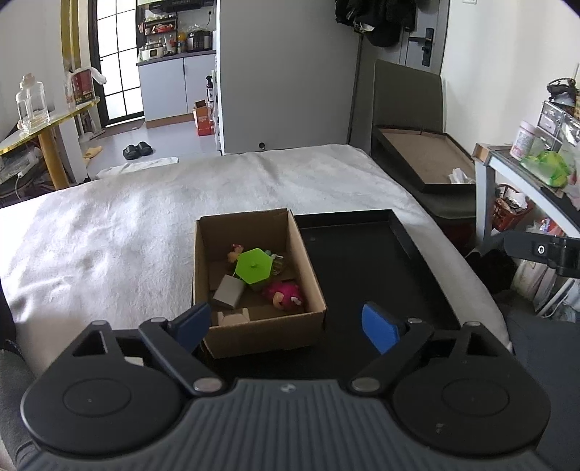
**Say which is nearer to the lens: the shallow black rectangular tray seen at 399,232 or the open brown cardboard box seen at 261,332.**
the open brown cardboard box

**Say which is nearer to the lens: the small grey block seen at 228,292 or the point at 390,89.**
the small grey block seen at 228,292

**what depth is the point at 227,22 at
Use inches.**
around 44.3 in

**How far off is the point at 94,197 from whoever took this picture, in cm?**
around 63.7 cm

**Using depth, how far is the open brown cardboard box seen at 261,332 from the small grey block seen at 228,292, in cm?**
around 11.0 cm

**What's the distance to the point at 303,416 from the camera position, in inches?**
around 1.9 in

